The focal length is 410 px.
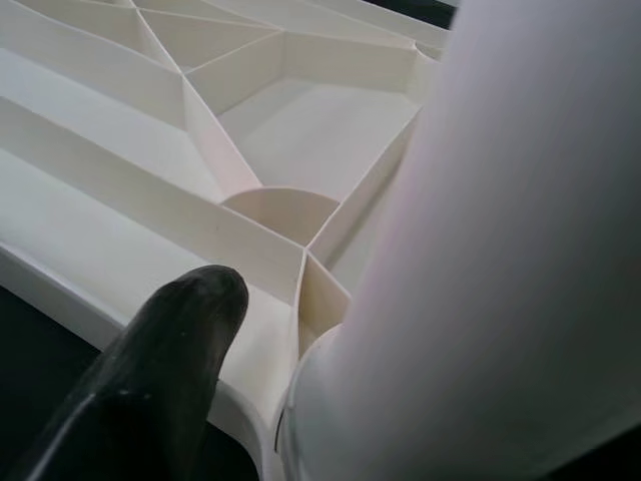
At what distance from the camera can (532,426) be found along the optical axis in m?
0.06

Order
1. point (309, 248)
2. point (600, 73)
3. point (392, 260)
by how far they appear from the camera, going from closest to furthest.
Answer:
point (600, 73) → point (392, 260) → point (309, 248)

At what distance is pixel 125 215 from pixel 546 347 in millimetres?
153

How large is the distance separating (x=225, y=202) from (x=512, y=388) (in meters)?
0.12

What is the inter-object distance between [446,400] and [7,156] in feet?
0.66

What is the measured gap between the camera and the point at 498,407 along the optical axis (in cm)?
6.2

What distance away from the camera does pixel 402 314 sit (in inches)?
2.44

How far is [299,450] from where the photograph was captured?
75 mm

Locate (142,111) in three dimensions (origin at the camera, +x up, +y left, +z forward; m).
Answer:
(0.066, 0.096, 0.216)

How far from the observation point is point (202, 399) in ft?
0.21

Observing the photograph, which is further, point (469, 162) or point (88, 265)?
point (88, 265)

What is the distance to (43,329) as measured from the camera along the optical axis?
0.410 feet

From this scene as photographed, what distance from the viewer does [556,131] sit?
44 mm

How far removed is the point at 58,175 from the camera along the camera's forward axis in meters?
0.17

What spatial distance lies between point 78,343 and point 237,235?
5.8 centimetres

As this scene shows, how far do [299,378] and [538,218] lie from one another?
5.4 cm

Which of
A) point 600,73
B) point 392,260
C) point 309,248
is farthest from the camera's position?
point 309,248

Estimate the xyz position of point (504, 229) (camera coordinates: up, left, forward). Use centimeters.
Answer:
(0.1, -2.3, 5.0)

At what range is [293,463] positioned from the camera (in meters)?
0.07

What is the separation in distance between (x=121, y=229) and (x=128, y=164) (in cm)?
2.5

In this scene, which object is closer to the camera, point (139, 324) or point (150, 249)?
point (139, 324)

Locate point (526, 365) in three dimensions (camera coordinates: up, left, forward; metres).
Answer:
(-0.018, -0.029, 0.057)

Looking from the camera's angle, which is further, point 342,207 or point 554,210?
point 342,207
